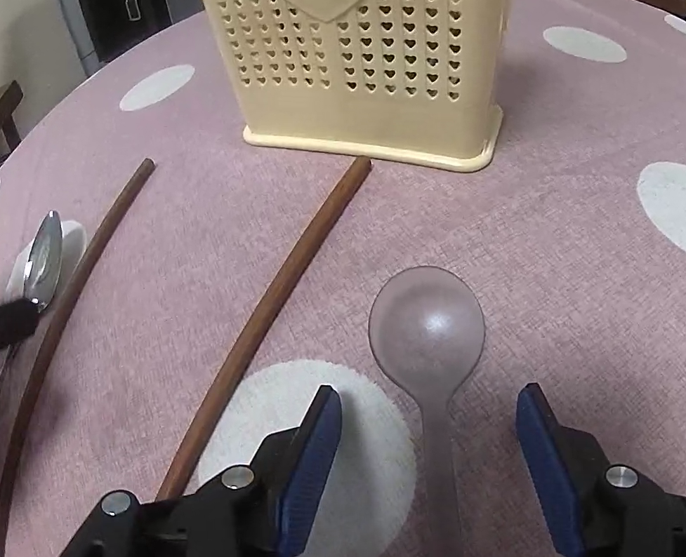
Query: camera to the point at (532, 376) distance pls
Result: 12.4cm
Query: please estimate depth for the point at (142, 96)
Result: 30.6cm
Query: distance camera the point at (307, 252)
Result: 16.8cm
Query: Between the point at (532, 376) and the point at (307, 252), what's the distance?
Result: 9.5cm
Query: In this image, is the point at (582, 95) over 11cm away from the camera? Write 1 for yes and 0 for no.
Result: 1
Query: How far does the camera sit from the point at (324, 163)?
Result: 20.3cm
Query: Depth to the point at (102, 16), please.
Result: 80.3cm
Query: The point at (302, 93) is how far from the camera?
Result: 18.8cm
